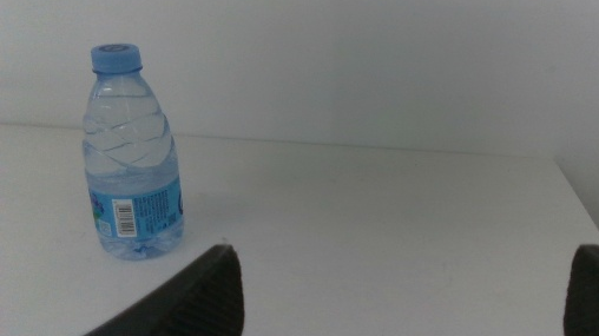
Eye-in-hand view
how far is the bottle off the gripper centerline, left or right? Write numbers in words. left nineteen centimetres
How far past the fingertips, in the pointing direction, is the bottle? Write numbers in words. twenty-six centimetres
